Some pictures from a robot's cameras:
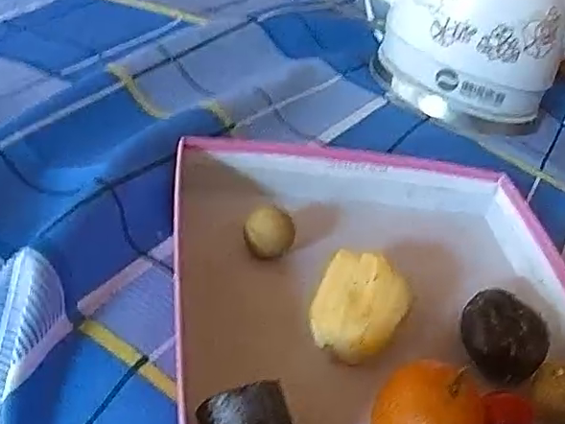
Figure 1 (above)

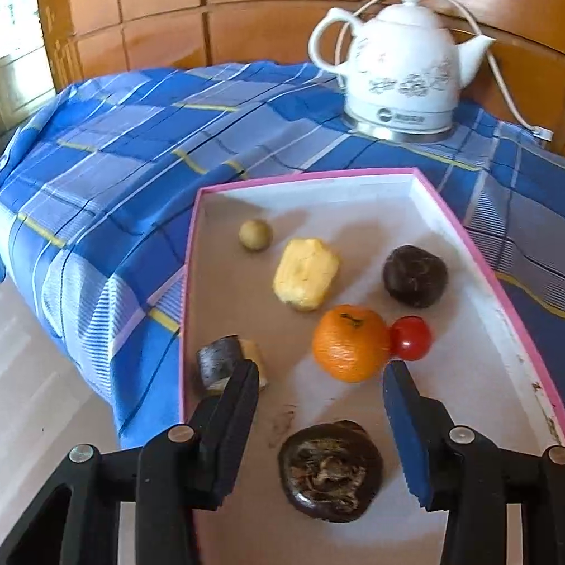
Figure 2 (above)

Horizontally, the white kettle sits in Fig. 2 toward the right.
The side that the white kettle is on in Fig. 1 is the right.
